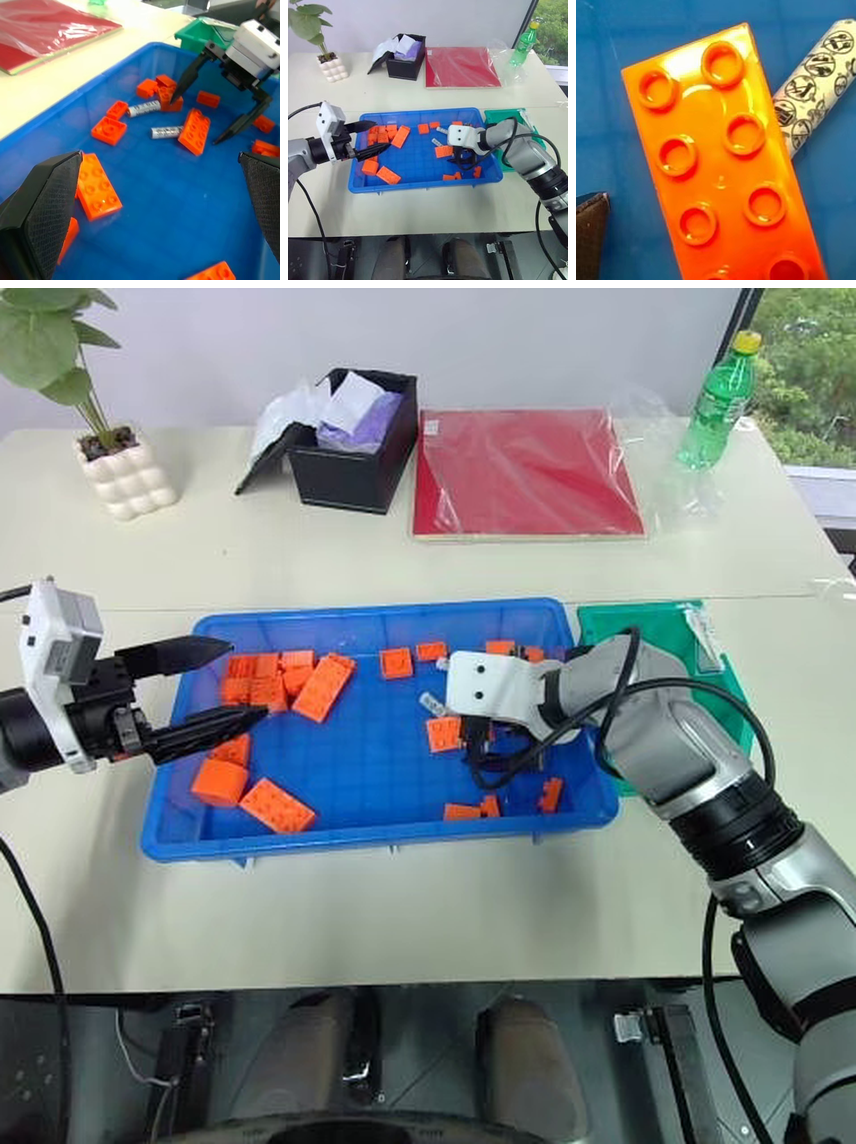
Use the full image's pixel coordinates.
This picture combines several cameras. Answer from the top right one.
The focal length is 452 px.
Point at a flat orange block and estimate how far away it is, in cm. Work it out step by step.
Pixel: (725, 176)
Opposite edges: (659, 199), (790, 159)
Size in pixels = √((790 − 659)² + (199 − 159)²) = 137 px
True size ≈ 3.0 cm
Distance from the camera = focal length × true size / size in pixels = 452 × 3.0 / 137 = 9.9 cm
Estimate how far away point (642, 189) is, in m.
0.11
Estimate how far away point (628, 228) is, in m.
0.11
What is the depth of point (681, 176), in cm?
9.8
